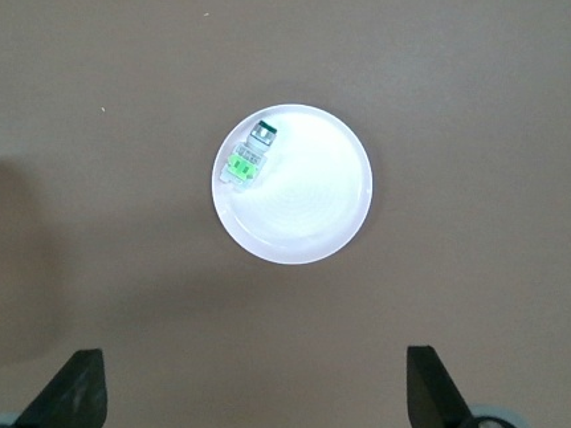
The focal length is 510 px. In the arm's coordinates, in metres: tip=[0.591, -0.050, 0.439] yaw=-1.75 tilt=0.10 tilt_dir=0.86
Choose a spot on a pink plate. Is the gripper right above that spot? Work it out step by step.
Pink plate: pixel (308, 200)
Spot straight below the gripper: (311, 197)
Offset right in the picture ≈ -0.004 m
Offset up in the picture ≈ -0.004 m
Picture right, in the arm's axes = (cos(yaw), sin(yaw)) = (cos(-1.75), sin(-1.75)) = (-0.178, -0.984)
Picture up, in the arm's axes = (-sin(yaw), cos(yaw)) = (0.984, -0.178)
Move = offset right × picture right + offset up × picture up = -0.004 × (-0.178, -0.984) + (-0.004) × (0.984, -0.178) = (-0.003, 0.005) m
Goal = tip + move = (0.591, -0.050) + (-0.003, 0.005) = (0.588, -0.045) m
Distance to move = √((-0.003)² + 0.005²) = 0.006 m
Lined up (within 0.02 m)? 0.006 < 0.02, so yes
